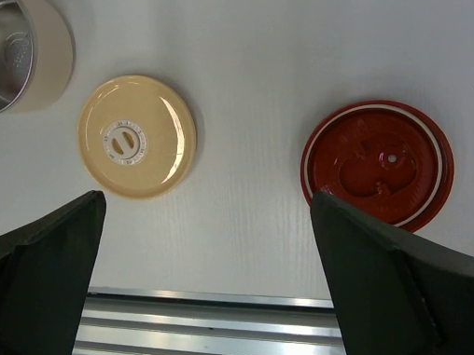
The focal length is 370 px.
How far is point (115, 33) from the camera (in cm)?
33.2
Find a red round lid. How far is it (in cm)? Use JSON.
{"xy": [378, 154], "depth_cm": 30.0}
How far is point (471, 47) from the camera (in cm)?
27.9
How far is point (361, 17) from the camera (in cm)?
29.1
